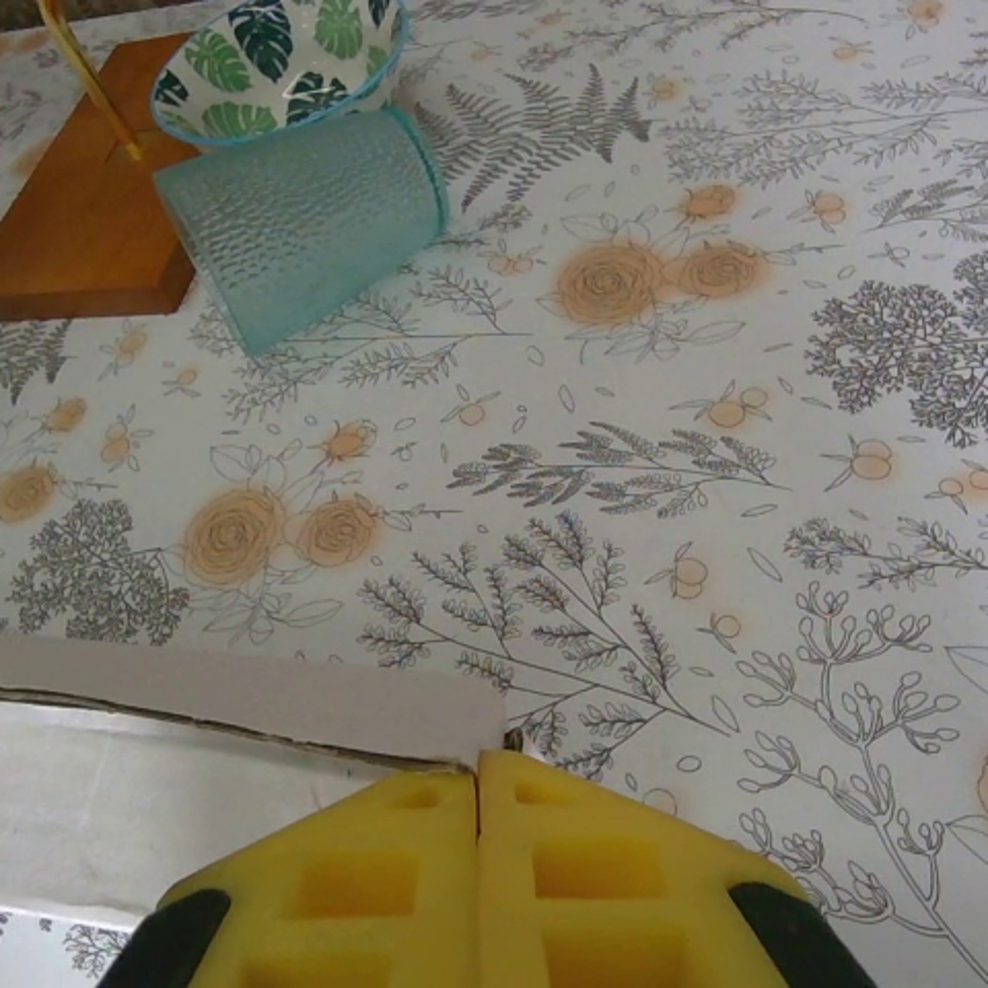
**the move from the teal textured cup seen at (x=293, y=217) to the leaf-pattern bowl seen at (x=276, y=62) in camera left/right, up/down, forward/back?**
1.3 in to the left / 4.7 in up / 4.6 in forward

**Assess: is the teal textured cup narrow enough for a finger spread of 2 in?**
no

**Move the brown wooden board seen at (x=83, y=245), not the camera: which way, horizontally, gets it centred in the image?**
right

**In the image, is the leaf-pattern bowl seen at (x=276, y=62) up or down from the brown wooden board seen at (x=83, y=245)?**
up

